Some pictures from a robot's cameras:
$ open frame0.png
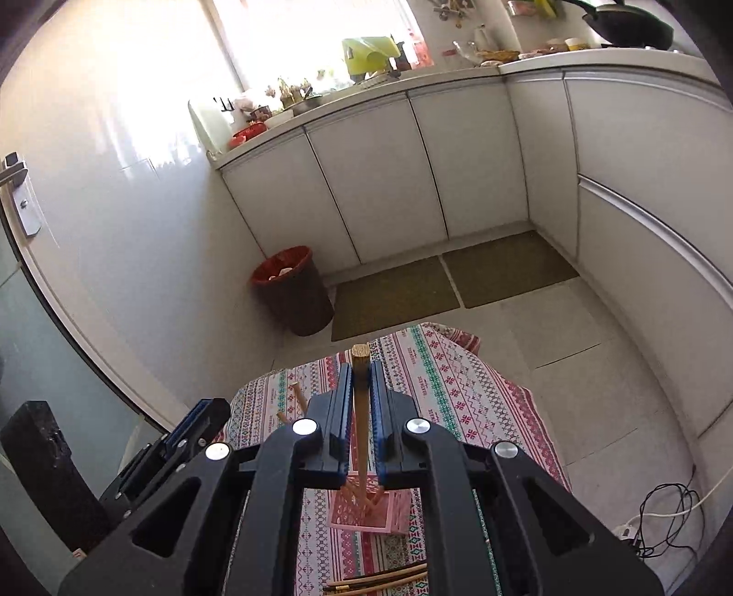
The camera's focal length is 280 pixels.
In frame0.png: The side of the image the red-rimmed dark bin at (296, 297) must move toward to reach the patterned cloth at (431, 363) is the right.
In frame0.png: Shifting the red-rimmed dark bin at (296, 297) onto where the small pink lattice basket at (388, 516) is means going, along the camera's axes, 27 centimeters right, 25 centimeters down and 79 centimeters back.
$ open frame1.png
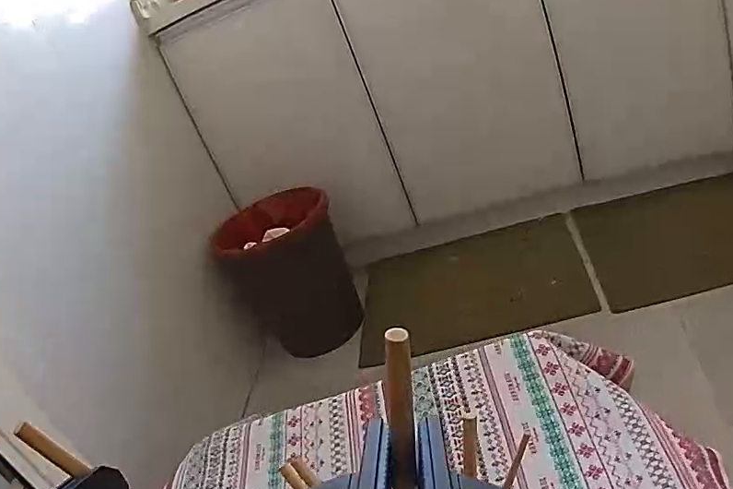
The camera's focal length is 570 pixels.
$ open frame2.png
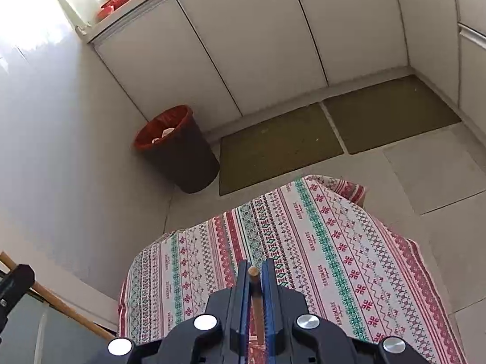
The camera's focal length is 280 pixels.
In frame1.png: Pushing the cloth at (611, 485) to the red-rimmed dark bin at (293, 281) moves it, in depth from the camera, farther
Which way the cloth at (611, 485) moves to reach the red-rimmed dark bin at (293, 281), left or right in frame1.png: left.
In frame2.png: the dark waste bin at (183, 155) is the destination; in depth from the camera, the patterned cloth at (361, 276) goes farther
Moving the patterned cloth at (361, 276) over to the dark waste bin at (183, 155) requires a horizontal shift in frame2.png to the left.
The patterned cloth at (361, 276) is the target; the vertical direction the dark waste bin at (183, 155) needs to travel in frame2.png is down.
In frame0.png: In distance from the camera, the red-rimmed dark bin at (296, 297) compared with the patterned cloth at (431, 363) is farther.
